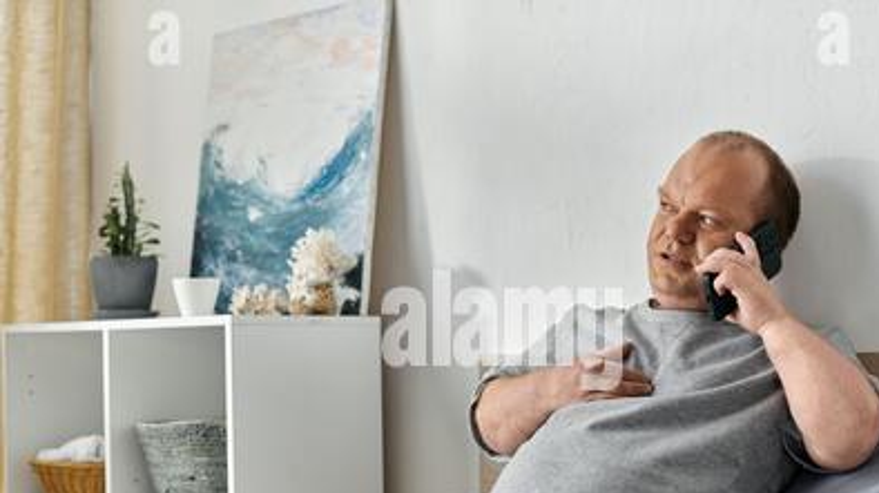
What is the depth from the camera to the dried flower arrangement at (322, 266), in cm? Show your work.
Opposite edges: (322, 228), (322, 314)
True span across the line of sight ≈ 16.1 cm
Span in pixels = 314 − 228 = 86 px
Focal length ≈ 1300 px
Depth = focal length × true span ÷ span in pixels = 1300 × 16.1 ÷ 86 = 243.4 cm
